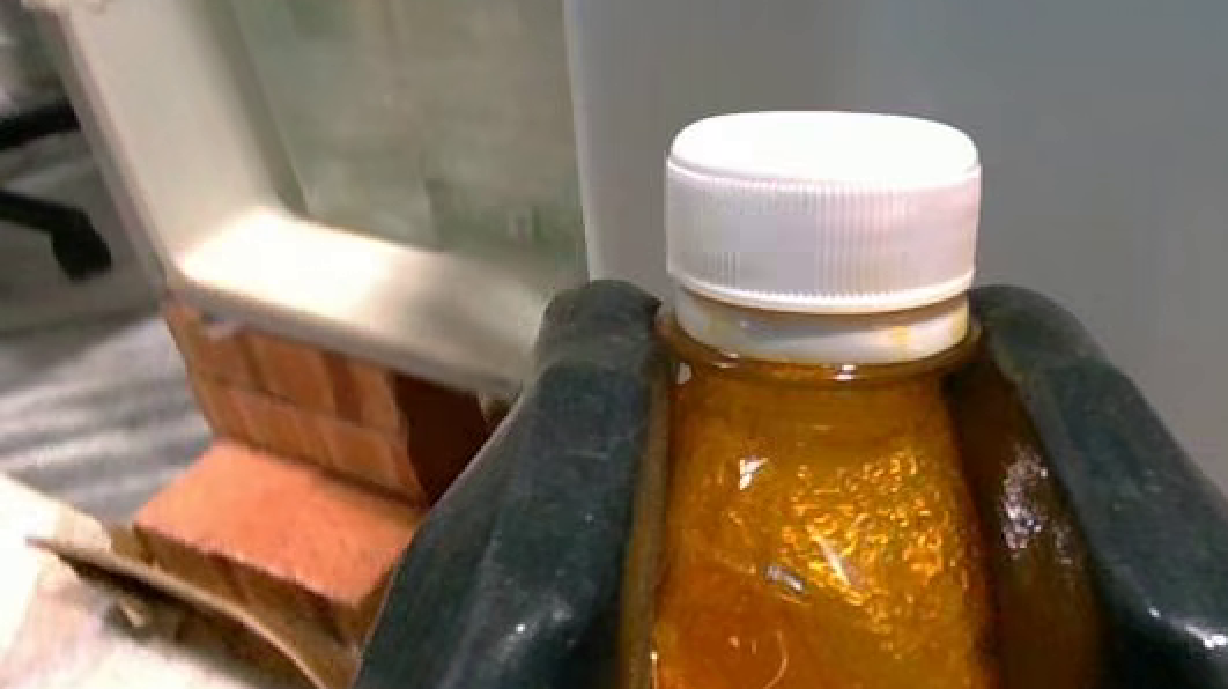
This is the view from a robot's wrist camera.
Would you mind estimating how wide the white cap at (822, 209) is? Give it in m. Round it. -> roughly 0.03 m
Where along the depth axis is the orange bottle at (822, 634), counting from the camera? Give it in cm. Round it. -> Maybe 7 cm.
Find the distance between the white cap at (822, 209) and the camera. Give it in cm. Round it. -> That's 7 cm.
